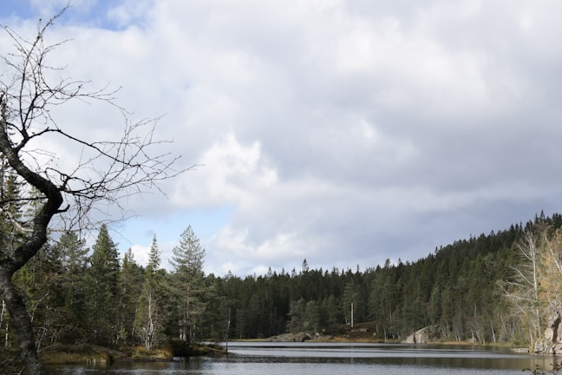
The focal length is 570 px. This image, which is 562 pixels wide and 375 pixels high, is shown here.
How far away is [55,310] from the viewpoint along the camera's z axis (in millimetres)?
15593

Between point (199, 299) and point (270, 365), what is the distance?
86.9 feet

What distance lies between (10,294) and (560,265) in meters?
60.2

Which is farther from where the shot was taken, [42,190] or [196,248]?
[196,248]

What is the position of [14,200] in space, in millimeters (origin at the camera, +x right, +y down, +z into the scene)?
(-2606, 141, 5737)

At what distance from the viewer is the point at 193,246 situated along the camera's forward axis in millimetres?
68780

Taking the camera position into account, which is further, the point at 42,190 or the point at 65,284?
the point at 65,284

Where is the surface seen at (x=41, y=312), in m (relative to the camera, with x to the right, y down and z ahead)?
(-5.78, 3.02, 13.92)

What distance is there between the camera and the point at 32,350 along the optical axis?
5127mm

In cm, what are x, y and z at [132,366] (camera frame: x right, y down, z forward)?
(-1122, 1356, 4294)

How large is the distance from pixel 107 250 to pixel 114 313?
8.62 m

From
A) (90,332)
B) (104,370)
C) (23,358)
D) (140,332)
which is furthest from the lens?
(140,332)

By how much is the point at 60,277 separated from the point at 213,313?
68.0 m

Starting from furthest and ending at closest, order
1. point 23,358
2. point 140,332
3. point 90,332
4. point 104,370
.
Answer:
point 140,332
point 90,332
point 104,370
point 23,358

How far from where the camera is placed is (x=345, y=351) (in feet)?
255

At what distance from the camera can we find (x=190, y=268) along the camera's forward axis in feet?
222

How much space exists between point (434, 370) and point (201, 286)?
36.8m

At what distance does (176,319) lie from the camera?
67.7 meters

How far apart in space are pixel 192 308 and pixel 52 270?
185 ft

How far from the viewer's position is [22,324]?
5148 mm

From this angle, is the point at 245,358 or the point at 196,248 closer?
the point at 245,358

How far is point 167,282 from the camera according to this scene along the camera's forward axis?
6776cm

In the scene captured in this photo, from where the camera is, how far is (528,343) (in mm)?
73526
